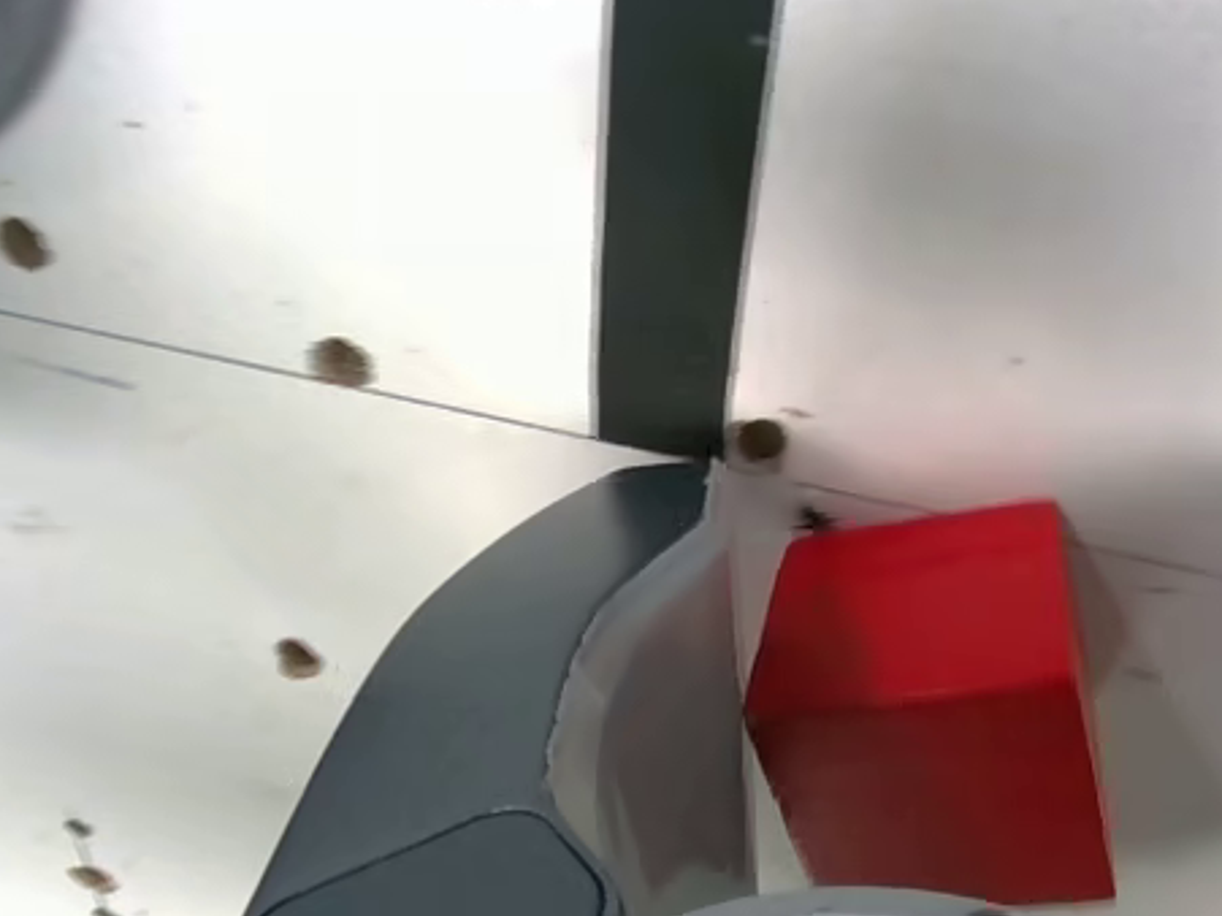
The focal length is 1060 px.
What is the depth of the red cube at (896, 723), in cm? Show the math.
Real size ≈ 3.9 cm
Opposite edges: (754, 743), (1084, 698)
Size in the image = √((1084 − 754)² + (743 − 698)²) = 333 px
Distance from the camera = focal length × real size / size in the image = 1060 × 3.9 / 333 = 12.4 cm
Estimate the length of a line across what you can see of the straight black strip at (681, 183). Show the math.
Real size ≈ 1.9 cm
Opposite edges: (606, 179), (752, 188)
Size in the image = √((752 − 606)² + (188 − 179)²) = 146 px
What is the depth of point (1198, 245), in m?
0.125
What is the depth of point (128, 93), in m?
0.140
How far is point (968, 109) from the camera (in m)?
0.122
